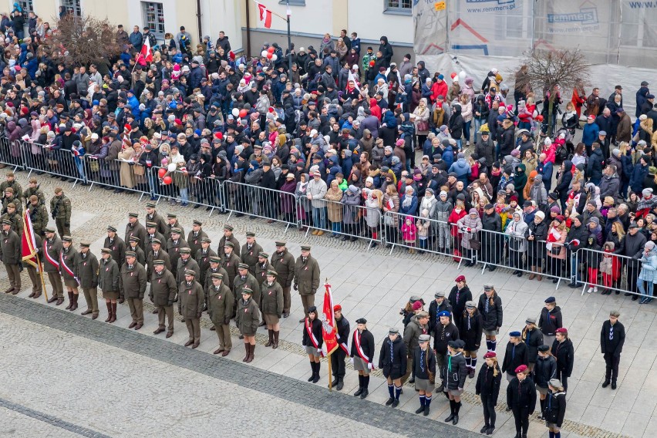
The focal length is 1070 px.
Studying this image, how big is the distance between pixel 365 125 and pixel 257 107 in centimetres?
374

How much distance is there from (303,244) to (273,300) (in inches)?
175

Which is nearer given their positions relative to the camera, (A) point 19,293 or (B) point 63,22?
(A) point 19,293

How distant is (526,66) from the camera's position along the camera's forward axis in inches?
1072

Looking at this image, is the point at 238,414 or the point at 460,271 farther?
the point at 460,271

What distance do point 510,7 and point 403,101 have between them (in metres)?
4.41

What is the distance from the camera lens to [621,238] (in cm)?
1936

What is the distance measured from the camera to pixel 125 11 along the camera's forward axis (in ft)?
120

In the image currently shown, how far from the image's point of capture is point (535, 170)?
22375mm

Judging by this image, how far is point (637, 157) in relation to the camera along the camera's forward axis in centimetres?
2333

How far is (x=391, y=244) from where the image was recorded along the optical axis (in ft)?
73.1

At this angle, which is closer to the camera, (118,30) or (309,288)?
(309,288)

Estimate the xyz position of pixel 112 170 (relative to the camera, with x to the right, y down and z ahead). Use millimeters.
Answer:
(-5204, -1164, 25938)

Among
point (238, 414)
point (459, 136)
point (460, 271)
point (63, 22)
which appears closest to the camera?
point (238, 414)

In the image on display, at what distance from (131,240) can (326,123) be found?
7779 mm

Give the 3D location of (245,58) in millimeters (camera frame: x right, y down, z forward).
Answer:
(-2602, -5022, 33719)

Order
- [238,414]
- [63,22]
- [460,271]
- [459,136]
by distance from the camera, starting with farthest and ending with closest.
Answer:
[63,22] > [459,136] > [460,271] > [238,414]

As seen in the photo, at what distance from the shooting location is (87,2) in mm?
37156

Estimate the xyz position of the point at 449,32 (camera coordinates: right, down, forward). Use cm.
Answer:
(343, -531, 3053)

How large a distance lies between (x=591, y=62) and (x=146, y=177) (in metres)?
12.3

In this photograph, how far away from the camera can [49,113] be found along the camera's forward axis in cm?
2753

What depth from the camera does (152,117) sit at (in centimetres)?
2816

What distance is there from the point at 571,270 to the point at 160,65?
16127mm
